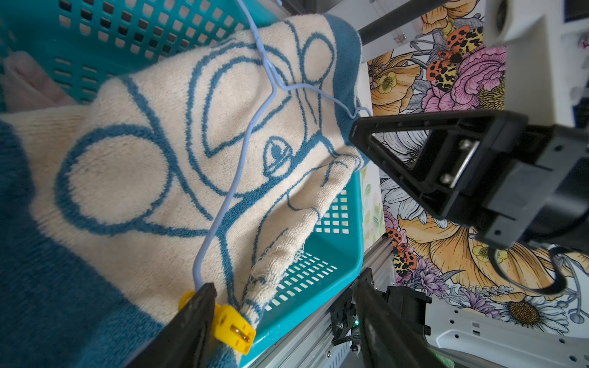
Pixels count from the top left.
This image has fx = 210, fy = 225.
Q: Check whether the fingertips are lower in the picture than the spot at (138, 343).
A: No
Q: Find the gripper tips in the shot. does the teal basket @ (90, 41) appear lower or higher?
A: Higher
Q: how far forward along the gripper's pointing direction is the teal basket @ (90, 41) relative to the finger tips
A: Approximately 133 millimeters
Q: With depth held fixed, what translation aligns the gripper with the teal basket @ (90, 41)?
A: Left 159 millimeters and up 105 millimeters
